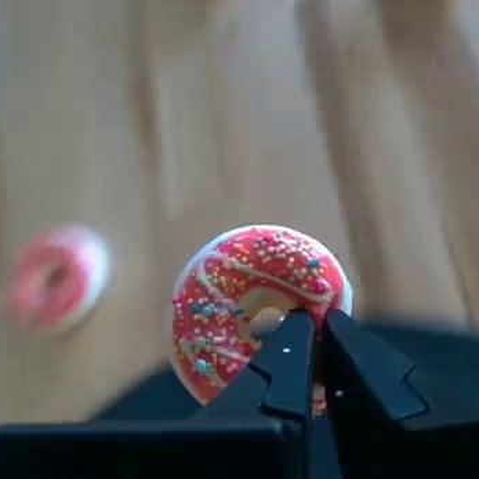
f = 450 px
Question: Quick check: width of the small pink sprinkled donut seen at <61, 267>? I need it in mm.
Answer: Around 44mm across.

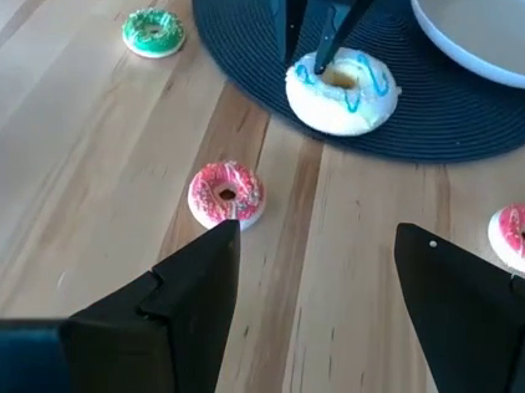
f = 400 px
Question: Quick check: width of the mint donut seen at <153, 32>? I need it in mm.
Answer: Around 48mm across.

